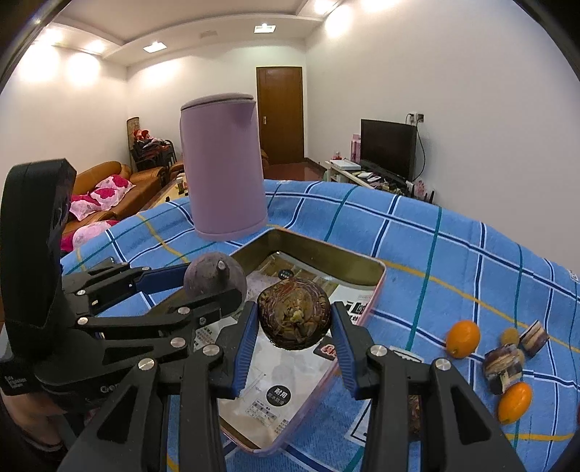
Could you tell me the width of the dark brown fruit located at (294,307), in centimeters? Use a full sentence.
The breadth of the dark brown fruit located at (294,307) is about 3.7 cm.

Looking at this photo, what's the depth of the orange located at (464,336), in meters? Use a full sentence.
The orange located at (464,336) has a depth from the camera of 0.149 m.

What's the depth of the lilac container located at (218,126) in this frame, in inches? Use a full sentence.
The distance between the lens and the lilac container located at (218,126) is 10.2 in.

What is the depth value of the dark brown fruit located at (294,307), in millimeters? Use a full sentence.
The depth of the dark brown fruit located at (294,307) is 107 mm.

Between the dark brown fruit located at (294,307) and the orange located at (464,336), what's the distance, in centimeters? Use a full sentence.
Going straight from the dark brown fruit located at (294,307) to the orange located at (464,336) covers 17.1 cm.

